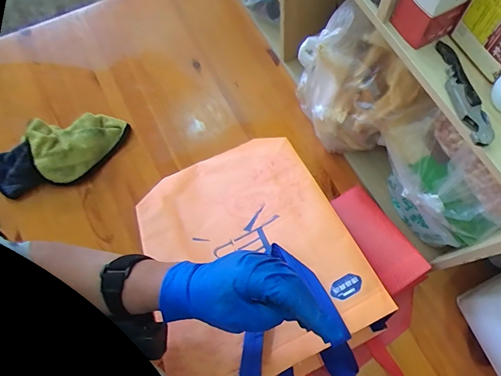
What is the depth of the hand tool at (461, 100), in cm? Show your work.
Edge pixels: (436, 42), (488, 145)
Real span parallel to the image plane ≈ 11.1 cm
Span in pixels = √((488 − 436)² + (145 − 42)²) = 115 px
Focal length ≈ 360 px
Distance from the camera = focal length × real span / span in pixels = 360 × 11.1 / 115 = 34.7 cm
